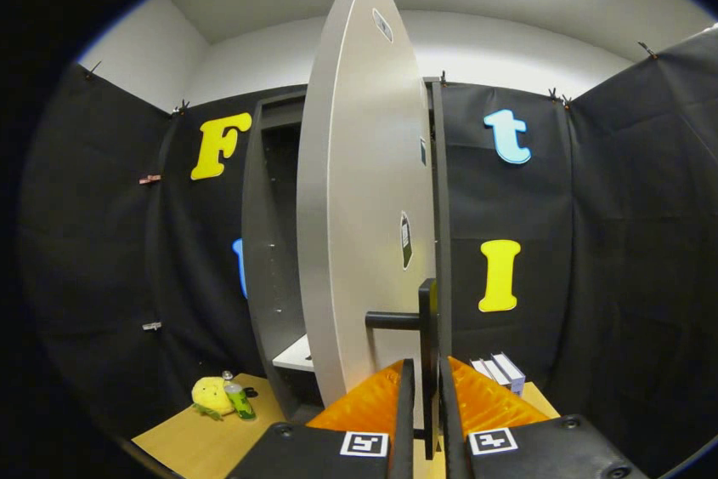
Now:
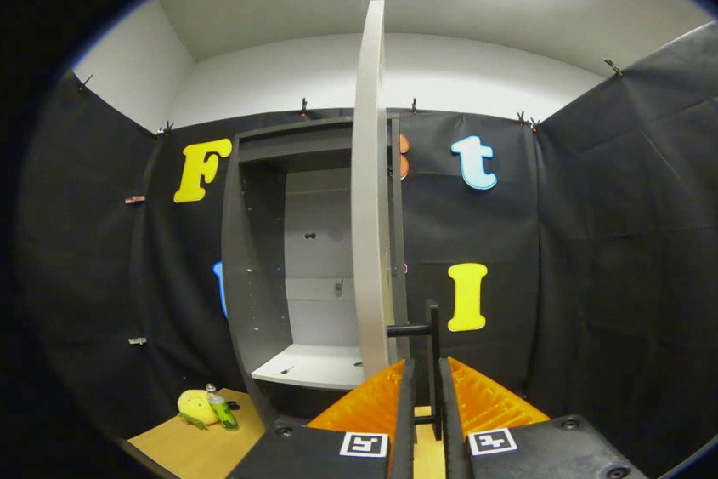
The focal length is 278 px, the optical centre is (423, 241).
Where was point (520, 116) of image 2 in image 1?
[552, 93]
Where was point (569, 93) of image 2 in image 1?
[600, 73]
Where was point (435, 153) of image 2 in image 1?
[468, 125]
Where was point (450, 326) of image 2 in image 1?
[481, 306]
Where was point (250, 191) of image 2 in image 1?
[273, 159]
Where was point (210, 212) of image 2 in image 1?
[229, 187]
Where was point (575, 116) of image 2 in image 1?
[609, 95]
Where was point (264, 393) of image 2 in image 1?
[285, 381]
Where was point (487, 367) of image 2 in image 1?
[515, 351]
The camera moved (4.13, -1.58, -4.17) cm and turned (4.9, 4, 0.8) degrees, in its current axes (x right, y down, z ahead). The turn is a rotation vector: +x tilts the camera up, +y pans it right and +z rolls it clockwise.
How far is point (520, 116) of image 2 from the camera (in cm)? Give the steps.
Same point in image 1: (552, 93)
Lens distortion: too large to triangulate
Depth ≈ 113.8 cm
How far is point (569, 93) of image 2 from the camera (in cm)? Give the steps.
Same point in image 1: (600, 73)
Lens distortion: too large to triangulate
Depth ≈ 126.9 cm
